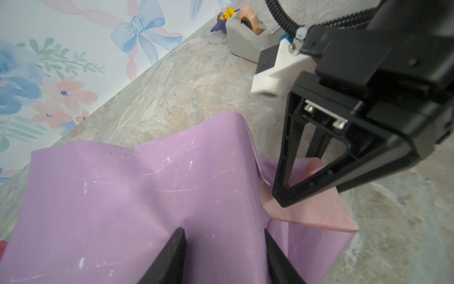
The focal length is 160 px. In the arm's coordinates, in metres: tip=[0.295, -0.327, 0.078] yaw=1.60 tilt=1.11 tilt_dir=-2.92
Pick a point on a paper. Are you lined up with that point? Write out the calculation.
Paper: at (123, 196)
Where the gripper would land if lowered straight down: (222, 237)
Error right in the picture ≈ -0.061 m
Error up in the picture ≈ 0.023 m
Picture right, in the arm's axes = (cos(yaw), sin(yaw)) = (cos(1.60), sin(1.60)) = (-0.029, 1.000)
Picture up, in the arm's axes = (-sin(yaw), cos(yaw)) = (-1.000, -0.029)
Move = error right × picture right + error up × picture up = -0.061 × (-0.029, 1.000) + 0.023 × (-1.000, -0.029) = (-0.021, -0.062) m
New position = tip + move = (0.295, -0.327) + (-0.021, -0.062) = (0.274, -0.389) m
Distance to move = √((-0.021)² + (-0.062)²) = 0.065 m
Lined up (within 0.02 m)? 0.065 ≥ 0.02, so no
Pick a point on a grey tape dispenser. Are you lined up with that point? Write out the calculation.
Grey tape dispenser: at (245, 41)
Where the gripper would land if lowered straight down: (222, 237)
Error right in the picture ≈ 0.031 m
Error up in the picture ≈ 0.278 m
Picture right, in the arm's axes = (cos(yaw), sin(yaw)) = (cos(1.60), sin(1.60)) = (-0.029, 1.000)
Picture up, in the arm's axes = (-sin(yaw), cos(yaw)) = (-1.000, -0.029)
Move = error right × picture right + error up × picture up = 0.031 × (-0.029, 1.000) + 0.278 × (-1.000, -0.029) = (-0.279, 0.023) m
New position = tip + move = (0.295, -0.327) + (-0.279, 0.023) = (0.016, -0.304) m
Distance to move = √((-0.279)² + 0.023²) = 0.280 m
Lined up (within 0.02 m)? 0.280 ≥ 0.02, so no
